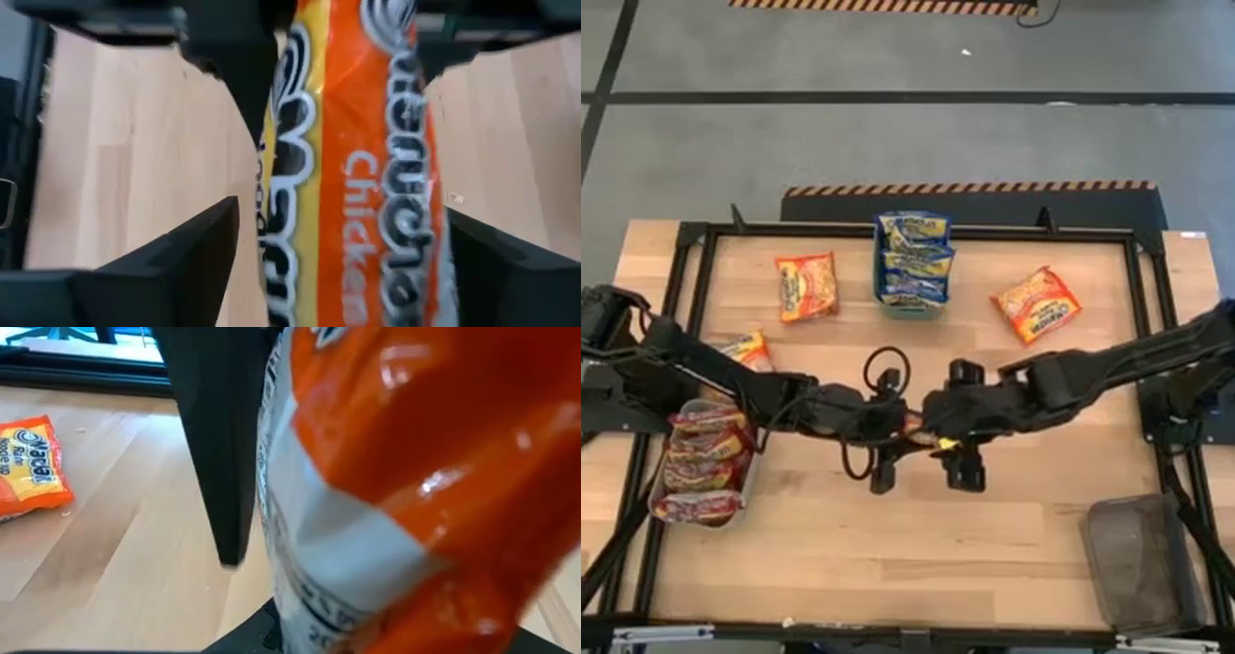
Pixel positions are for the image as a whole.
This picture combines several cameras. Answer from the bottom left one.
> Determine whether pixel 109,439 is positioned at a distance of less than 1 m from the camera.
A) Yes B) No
A) Yes
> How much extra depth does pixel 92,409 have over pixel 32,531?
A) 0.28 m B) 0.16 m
B) 0.16 m
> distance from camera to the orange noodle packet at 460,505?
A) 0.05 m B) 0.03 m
A) 0.05 m
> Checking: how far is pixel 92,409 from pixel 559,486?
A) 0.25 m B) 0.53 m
B) 0.53 m
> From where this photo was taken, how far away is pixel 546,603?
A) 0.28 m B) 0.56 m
A) 0.28 m
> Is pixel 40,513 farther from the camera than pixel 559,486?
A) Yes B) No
A) Yes
